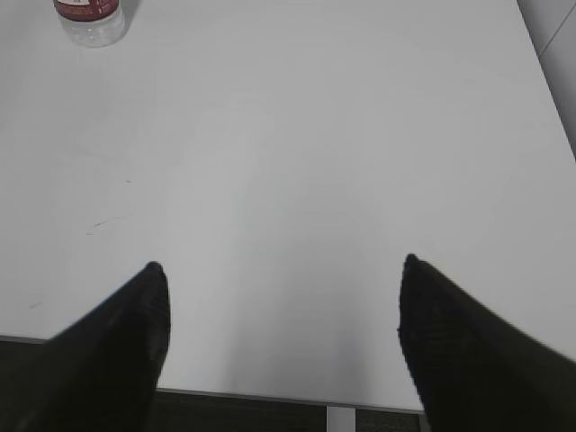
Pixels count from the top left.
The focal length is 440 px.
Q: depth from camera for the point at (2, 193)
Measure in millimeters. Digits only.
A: 370
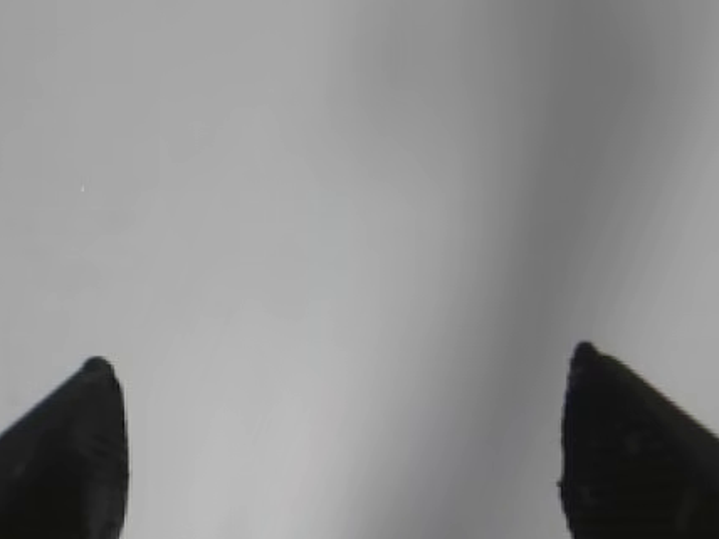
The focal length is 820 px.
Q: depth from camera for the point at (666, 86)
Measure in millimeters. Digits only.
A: 337
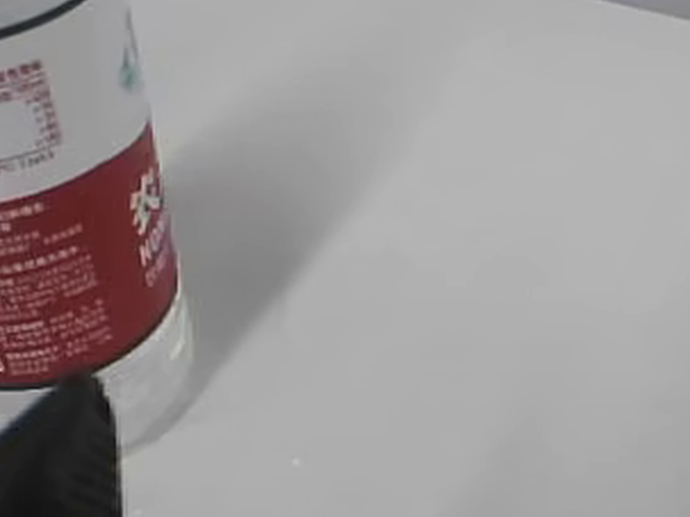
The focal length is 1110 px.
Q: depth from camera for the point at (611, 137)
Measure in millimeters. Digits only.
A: 389
